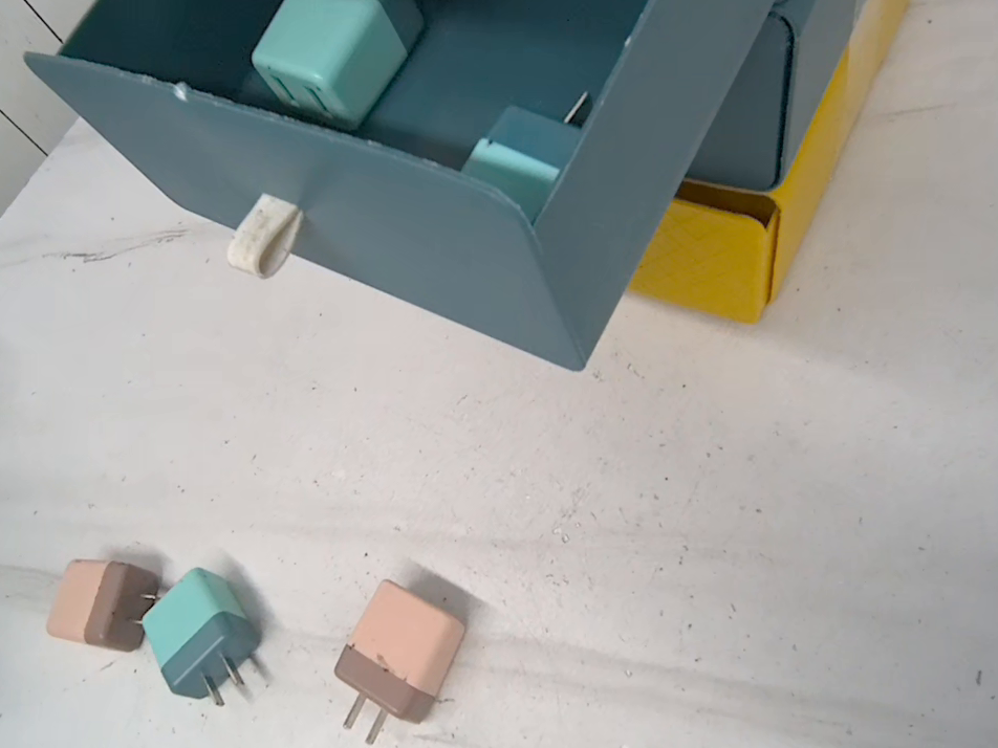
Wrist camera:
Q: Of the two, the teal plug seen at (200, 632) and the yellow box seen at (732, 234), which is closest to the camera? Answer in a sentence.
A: From the camera's viewpoint, the closer of the teal plug seen at (200, 632) and the yellow box seen at (732, 234) is the yellow box.
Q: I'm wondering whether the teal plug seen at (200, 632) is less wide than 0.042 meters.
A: no
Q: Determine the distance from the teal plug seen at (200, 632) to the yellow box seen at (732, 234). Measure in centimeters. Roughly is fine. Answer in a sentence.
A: distance from the teal plug seen at (200, 632) to the yellow box seen at (732, 234) is roughly 29 centimeters
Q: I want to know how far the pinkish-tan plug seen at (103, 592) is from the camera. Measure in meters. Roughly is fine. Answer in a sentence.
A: The pinkish-tan plug seen at (103, 592) has a depth from the camera of 0.37 meters.
